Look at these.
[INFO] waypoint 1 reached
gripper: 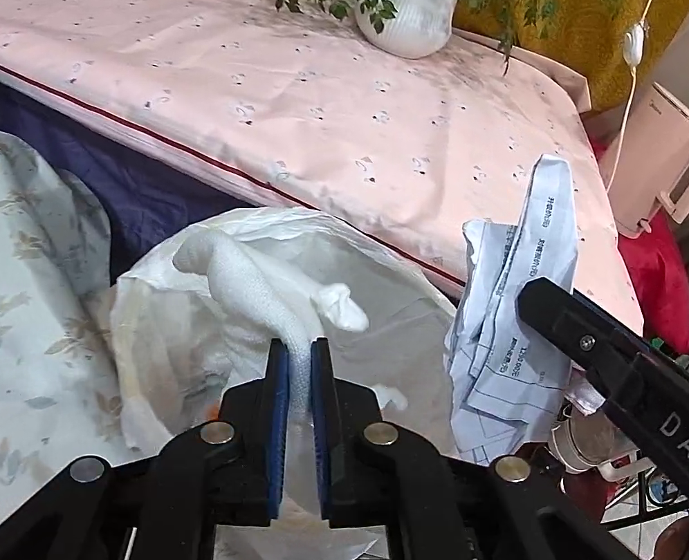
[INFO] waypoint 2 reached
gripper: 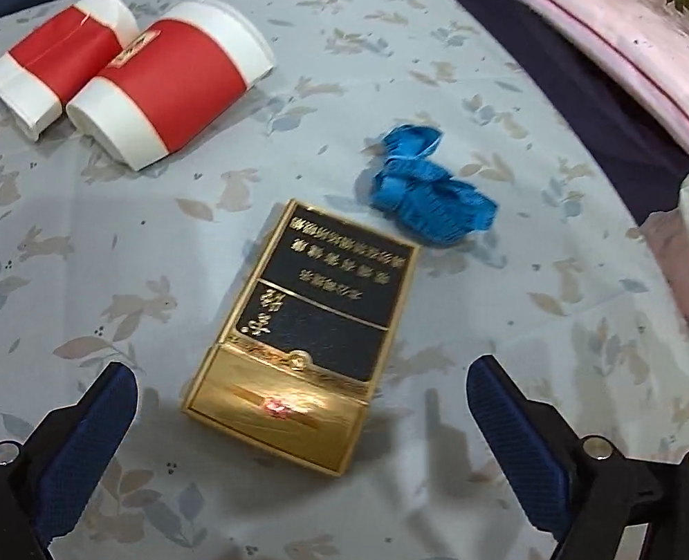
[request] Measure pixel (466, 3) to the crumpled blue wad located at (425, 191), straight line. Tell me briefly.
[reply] Roughly 500 millimeters.
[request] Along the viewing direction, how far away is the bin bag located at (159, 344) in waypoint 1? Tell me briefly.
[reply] 239 millimeters from the camera.
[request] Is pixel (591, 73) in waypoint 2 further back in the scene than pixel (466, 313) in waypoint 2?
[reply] yep
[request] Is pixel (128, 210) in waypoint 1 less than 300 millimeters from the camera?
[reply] nope
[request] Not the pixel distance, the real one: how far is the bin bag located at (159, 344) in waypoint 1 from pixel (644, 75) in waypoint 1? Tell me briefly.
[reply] They're about 884 millimeters apart.
